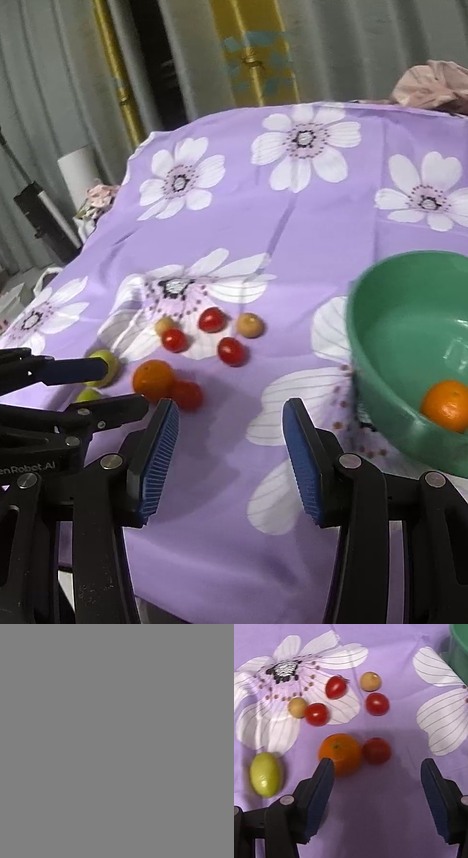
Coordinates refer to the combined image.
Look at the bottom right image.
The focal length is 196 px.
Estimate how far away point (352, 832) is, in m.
0.155
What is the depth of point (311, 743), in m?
0.211
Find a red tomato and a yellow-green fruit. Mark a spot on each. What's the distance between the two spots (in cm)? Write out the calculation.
Red tomato: at (377, 750), depth ≈ 19.0 cm
Yellow-green fruit: at (266, 774), depth ≈ 15.4 cm
Offset across the image ≈ 10.6 cm
Depth offset = 19.0 - 15.4 = 3.6 cm
Total distance = √(offset across the image² + depth offset²) = √(10.6² + 3.6²) = 11.2 cm
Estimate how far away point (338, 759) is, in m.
0.169
